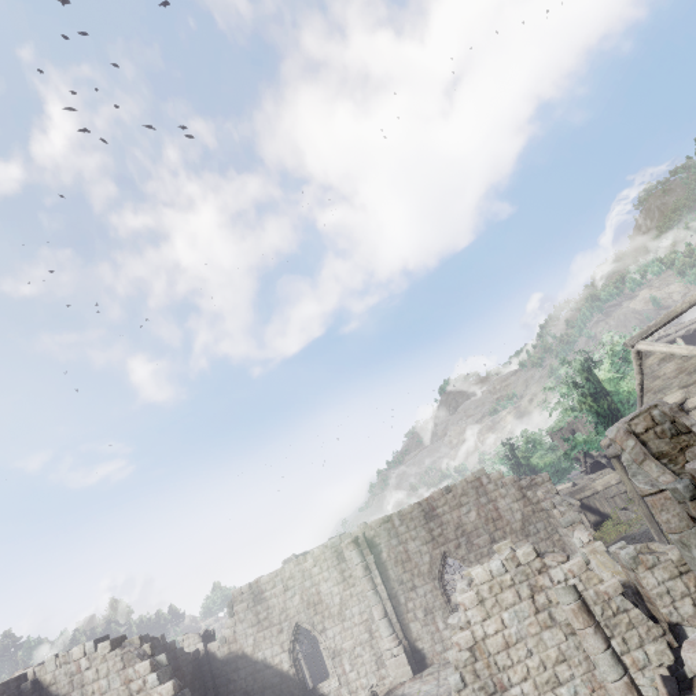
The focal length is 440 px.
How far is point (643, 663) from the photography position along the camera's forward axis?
1083cm

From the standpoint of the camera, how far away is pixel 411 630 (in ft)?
67.2

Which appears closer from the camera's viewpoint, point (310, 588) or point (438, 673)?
point (438, 673)

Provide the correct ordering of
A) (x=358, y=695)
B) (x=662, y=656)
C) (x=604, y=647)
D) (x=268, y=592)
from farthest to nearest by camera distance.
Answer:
(x=268, y=592) → (x=358, y=695) → (x=662, y=656) → (x=604, y=647)

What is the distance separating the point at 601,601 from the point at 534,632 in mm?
1989

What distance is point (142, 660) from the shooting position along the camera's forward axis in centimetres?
1362

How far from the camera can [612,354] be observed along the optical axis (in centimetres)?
2985

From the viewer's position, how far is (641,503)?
66.9 feet

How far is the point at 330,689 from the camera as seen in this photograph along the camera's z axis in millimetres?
20307

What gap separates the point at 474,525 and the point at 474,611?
9.86m

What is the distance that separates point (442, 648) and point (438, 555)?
405 centimetres

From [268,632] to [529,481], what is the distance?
15292 mm

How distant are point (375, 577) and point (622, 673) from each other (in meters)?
14.2

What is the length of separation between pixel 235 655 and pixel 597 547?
718 inches

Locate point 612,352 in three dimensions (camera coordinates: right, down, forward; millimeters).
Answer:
(18161, 418, 29843)

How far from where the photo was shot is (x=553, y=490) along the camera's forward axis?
19.7 metres

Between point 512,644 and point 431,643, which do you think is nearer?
point 512,644

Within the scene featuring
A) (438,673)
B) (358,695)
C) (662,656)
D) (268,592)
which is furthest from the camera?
(268,592)

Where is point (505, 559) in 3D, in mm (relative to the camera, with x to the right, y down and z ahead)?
(4569, 6149, 12325)

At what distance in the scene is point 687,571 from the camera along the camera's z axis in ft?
36.2

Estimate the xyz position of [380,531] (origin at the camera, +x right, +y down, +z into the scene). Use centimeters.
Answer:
(173, 962, 2228)

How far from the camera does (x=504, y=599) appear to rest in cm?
1199

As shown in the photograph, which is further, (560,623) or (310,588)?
(310,588)
